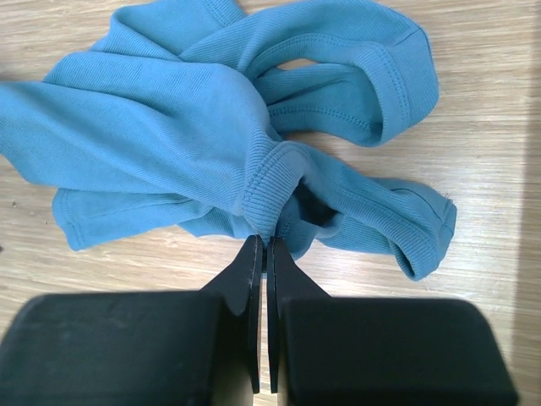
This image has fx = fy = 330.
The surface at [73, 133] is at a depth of 10.7 in.
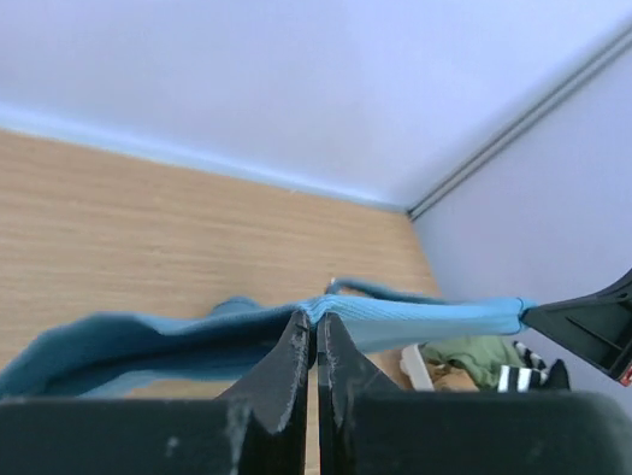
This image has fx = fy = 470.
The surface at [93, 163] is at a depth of 26.4 in.
